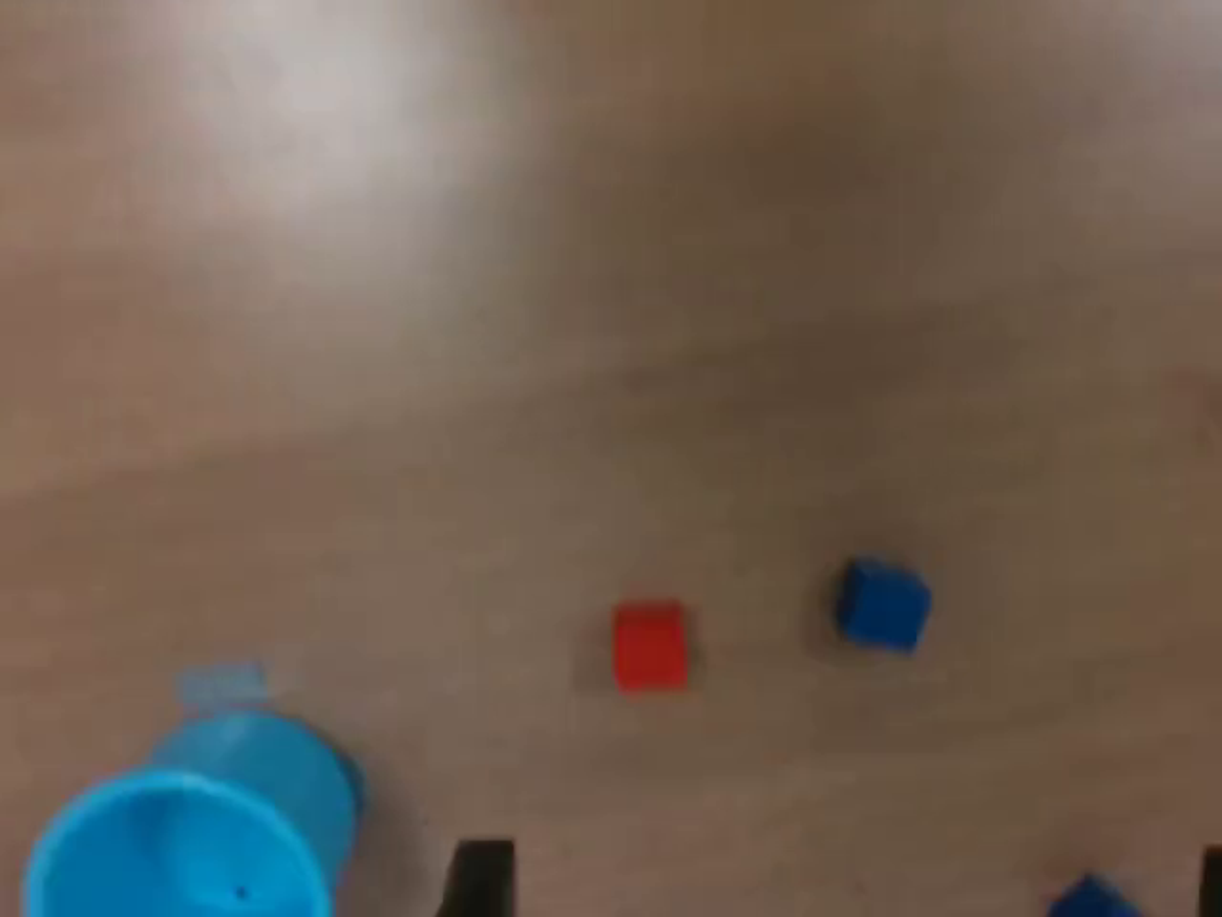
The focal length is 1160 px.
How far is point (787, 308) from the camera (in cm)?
41.7
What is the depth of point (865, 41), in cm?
40.2
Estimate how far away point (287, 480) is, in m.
0.430
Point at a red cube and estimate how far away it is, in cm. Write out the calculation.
Location: (652, 644)
Edge pixels: (615, 645), (684, 645)
Apparent size = 684 - 615 = 69 px
Actual size ≈ 2.4 cm
Depth = focal length * actual size / apparent size = 1160 * 2.4 / 69 = 40.3 cm
